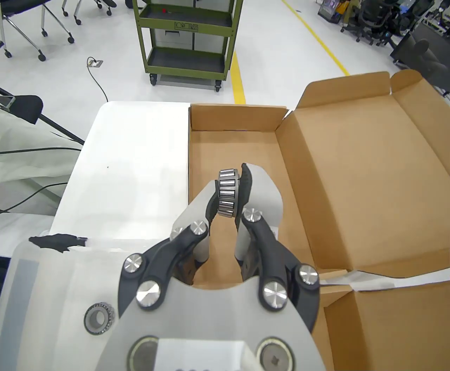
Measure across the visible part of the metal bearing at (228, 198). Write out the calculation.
True size ≈ 3.5 cm
Edge pixels: (228, 169), (228, 216)
Apparent size = 216 - 169 = 47 px
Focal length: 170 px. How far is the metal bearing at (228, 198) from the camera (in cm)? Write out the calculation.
Depth = focal length · true size / apparent size = 170 · 3.5 / 47 = 12.7 cm
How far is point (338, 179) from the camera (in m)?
0.261
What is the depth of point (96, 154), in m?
0.336
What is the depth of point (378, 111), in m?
0.298
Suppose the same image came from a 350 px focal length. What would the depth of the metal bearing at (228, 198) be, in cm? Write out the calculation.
Depth = focal length · true size / apparent size = 350 · 3.5 / 47 = 26.1 cm
